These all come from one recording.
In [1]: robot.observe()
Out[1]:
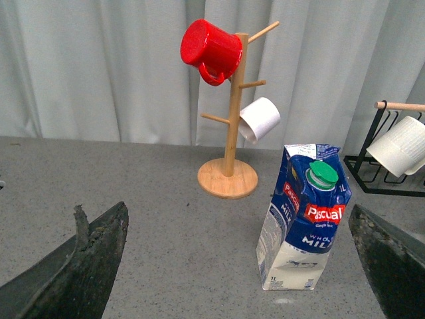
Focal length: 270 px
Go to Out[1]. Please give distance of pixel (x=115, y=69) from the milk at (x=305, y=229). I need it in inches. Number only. 21.0
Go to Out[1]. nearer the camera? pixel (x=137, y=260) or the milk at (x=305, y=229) milk at (x=305, y=229)
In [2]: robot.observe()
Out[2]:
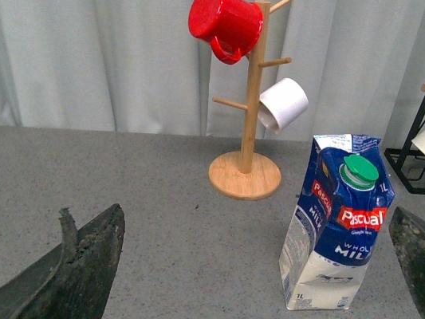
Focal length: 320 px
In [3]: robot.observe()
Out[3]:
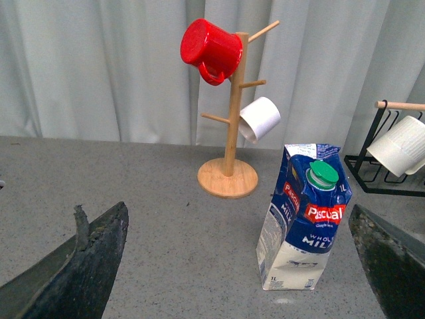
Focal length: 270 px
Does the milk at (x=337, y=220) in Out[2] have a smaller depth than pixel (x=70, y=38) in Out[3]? Yes.
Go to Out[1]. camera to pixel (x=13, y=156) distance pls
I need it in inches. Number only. 23.9
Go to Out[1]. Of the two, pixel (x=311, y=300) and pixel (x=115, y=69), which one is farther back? pixel (x=115, y=69)
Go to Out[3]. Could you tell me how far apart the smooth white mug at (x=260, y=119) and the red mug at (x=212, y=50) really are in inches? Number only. 6.7
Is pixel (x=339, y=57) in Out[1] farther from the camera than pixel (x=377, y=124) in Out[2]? No.
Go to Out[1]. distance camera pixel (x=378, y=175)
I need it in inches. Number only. 24.7
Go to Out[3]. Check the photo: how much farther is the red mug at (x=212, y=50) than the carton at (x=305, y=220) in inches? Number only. 3.6
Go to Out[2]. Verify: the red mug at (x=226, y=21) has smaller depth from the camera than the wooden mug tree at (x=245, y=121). Yes.
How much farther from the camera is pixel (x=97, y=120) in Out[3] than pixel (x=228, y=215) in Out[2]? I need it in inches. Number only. 6.3
